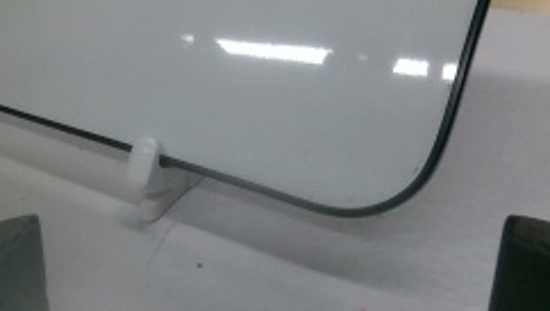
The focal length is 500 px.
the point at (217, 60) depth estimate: 0.191 m
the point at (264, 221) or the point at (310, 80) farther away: the point at (264, 221)
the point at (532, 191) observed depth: 0.216 m
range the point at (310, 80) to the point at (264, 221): 0.062 m
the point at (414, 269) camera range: 0.183 m
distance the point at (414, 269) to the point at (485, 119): 0.110 m
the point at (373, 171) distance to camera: 0.166 m
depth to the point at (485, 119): 0.260 m
